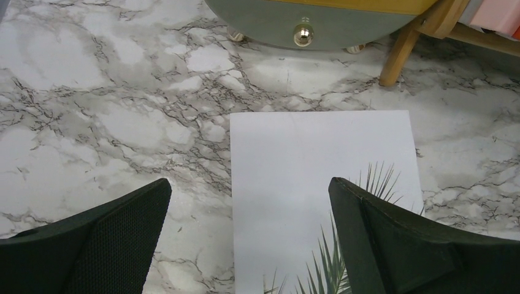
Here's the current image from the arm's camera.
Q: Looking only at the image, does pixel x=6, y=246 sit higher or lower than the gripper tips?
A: In the image, pixel x=6, y=246 appears lower than the gripper tips.
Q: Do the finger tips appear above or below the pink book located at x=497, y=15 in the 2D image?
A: In the 2D image, the finger tips are below the pink book located at x=497, y=15.
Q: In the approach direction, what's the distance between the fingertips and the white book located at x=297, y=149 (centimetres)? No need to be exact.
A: Around 7 centimetres forward.
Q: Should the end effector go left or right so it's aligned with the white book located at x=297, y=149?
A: For the white book located at x=297, y=149, it's right.
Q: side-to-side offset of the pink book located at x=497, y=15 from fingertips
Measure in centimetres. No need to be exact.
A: 19 centimetres right, approximately.
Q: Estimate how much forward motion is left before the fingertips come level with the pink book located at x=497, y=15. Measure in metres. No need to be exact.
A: Roughly 0.13 metres.
